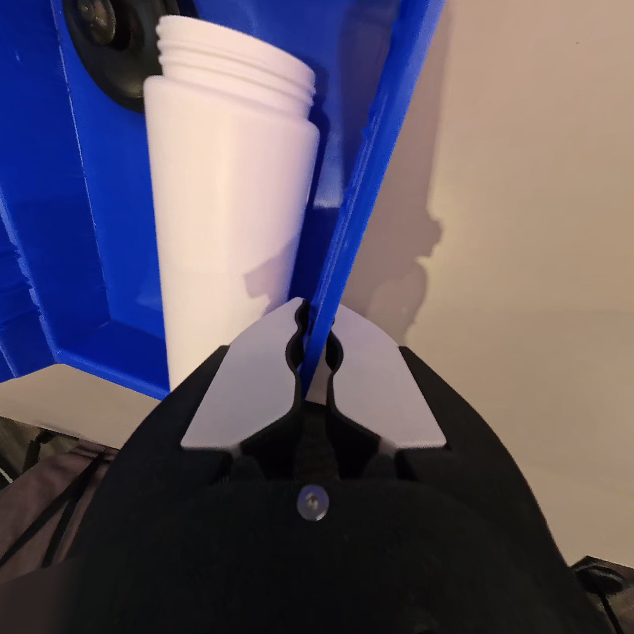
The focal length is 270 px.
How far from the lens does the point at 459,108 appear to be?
13.2cm

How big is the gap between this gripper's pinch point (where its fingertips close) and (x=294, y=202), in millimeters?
53

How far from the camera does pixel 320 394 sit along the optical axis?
24.9 cm

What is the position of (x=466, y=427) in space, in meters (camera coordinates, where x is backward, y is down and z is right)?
(-0.068, 0.028, 0.039)

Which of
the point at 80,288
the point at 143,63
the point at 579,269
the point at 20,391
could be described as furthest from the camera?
the point at 20,391

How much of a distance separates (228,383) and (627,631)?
9.666ft

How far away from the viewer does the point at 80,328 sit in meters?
0.22

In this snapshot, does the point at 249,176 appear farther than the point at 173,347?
No

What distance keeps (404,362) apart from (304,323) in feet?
0.17

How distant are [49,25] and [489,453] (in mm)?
283

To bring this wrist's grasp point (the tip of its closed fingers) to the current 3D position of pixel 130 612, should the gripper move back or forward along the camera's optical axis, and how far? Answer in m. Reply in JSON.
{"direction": "back", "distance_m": 0.107}

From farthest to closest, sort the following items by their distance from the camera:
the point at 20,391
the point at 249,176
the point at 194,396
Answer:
the point at 20,391
the point at 249,176
the point at 194,396

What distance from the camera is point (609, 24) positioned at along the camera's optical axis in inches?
4.31

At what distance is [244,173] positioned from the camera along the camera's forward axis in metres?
0.10

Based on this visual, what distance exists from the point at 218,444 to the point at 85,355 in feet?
0.72

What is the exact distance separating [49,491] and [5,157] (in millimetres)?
517

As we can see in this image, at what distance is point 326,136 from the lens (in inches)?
5.67

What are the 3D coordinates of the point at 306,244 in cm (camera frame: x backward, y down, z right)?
(-17.3, -4.7, -0.7)

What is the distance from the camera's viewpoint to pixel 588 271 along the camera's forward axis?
0.506ft

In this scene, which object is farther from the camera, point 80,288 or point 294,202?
point 80,288

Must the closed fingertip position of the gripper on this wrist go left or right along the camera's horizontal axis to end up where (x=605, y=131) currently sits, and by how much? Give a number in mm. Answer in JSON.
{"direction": "right", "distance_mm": 137}

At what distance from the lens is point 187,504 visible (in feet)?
0.16

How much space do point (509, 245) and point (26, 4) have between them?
0.29 m

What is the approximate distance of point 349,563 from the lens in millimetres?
43

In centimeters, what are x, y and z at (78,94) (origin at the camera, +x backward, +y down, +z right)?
(-16.3, -13.6, -14.6)

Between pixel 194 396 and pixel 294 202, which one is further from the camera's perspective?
pixel 294 202

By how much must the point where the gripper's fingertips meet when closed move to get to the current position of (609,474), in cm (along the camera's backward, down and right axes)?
(-7.7, 13.7, 24.6)
